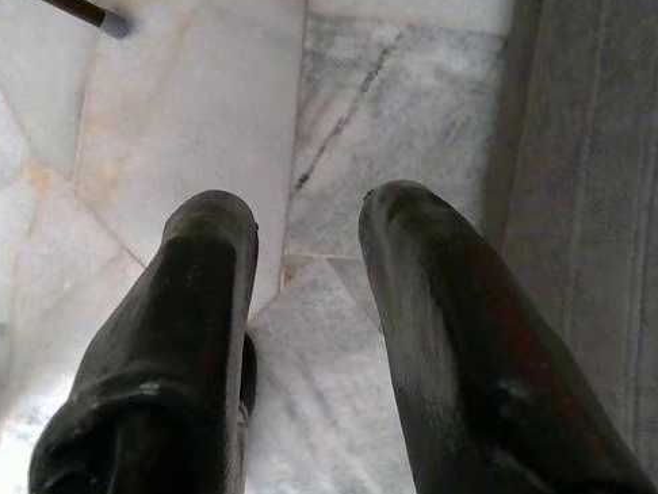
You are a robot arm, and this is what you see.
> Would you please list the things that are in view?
Two dark gripper fingers, pale marbled tiles, a grey lined surface, a grey-tipped dark rod.
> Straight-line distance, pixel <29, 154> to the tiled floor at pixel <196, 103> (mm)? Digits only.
203
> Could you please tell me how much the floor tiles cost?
I'm sorry, but the price of the tiles can't be told from this photo.
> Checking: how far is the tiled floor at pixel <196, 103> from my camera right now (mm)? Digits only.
643
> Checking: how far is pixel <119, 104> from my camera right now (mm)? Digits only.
630
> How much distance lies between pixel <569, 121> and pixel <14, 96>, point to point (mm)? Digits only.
582
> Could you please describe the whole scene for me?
The camera looks down past two dark, glossy gripper fingers at a floor of pale, veined marble-like tiles. A grey surface with long straight lines runs along the right side. At the top left, the end of a thin dark rod with a grey tip is partly in view.
